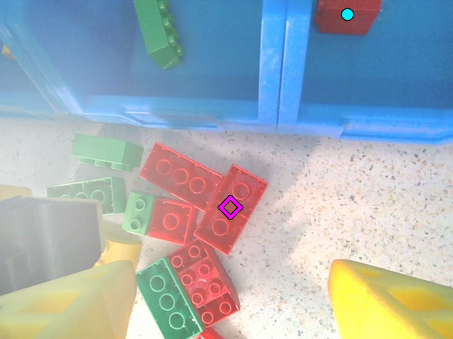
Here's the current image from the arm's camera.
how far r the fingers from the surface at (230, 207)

My estimate: 4.8 in.

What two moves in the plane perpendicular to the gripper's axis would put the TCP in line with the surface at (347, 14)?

Move the gripper 3.4 in right and 3.5 in up.

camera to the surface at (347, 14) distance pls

The surface at (347, 14) sits about 8.1 in away.

